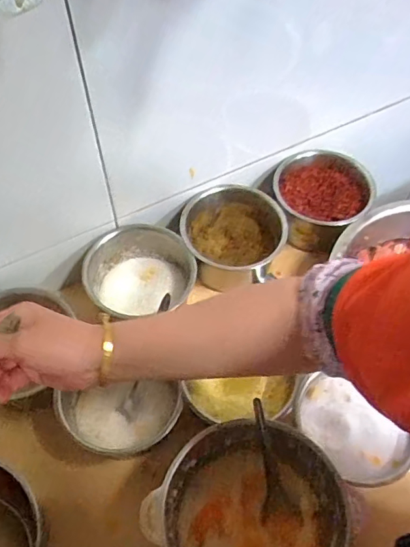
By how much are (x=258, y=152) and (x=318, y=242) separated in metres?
0.310

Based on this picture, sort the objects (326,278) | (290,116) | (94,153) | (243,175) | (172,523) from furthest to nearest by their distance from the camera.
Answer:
(290,116)
(243,175)
(94,153)
(172,523)
(326,278)

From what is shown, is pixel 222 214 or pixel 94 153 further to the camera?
pixel 222 214

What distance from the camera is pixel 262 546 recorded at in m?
0.516

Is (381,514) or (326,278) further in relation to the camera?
(381,514)

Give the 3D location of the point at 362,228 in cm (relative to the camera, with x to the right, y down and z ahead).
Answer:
(20.6, -5.9, 68.0)

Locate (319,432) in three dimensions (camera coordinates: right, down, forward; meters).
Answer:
(0.123, 0.171, 0.545)

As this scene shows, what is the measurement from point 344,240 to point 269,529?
0.359 metres

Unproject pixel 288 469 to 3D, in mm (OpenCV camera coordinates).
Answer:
(89, 208, 538)

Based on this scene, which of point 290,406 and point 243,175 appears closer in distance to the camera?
point 290,406

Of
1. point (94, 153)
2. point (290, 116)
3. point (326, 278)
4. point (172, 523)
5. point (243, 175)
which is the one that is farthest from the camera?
point (290, 116)

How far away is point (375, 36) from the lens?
785mm

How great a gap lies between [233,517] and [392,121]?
2.147 ft

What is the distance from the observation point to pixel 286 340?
0.432 metres

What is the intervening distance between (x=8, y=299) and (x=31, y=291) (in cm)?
2.8

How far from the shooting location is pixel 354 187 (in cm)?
74.7

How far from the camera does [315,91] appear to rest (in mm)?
872

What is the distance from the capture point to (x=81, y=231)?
0.642 m

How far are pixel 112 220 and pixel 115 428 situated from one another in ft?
0.829

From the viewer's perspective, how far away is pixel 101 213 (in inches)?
25.26

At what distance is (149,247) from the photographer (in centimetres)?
68.3

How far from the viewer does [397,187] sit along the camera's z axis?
1.011m

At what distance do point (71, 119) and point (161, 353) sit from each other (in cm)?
26.4
